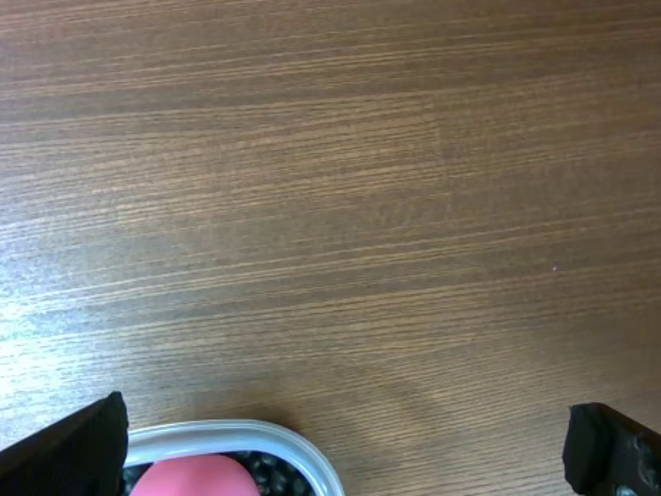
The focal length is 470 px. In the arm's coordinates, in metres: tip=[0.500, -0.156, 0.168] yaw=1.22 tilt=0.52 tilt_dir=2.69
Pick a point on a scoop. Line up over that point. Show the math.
Scoop: pixel (192, 489)
Going straight down, the gripper lands at: (336, 339)
Error right in the picture ≈ -0.063 m
Error up in the picture ≈ -0.058 m
Picture right, in the arm's axes = (cos(yaw), sin(yaw)) = (cos(1.22), sin(1.22)) = (0.344, 0.939)
Picture up, in the arm's axes = (-sin(yaw), cos(yaw)) = (-0.939, 0.344)
Move = error right * picture right + error up * picture up = -0.063 * (0.344, 0.939) + (-0.058) * (-0.939, 0.344) = (0.033, -0.079) m
Goal = tip + move = (0.500, -0.156) + (0.033, -0.079) = (0.533, -0.235) m
Length of the move = sqrt(0.033^2 + (-0.079)^2) = 0.086 m
Already lined up (within 0.02 m)? 0.086 >= 0.02, so no
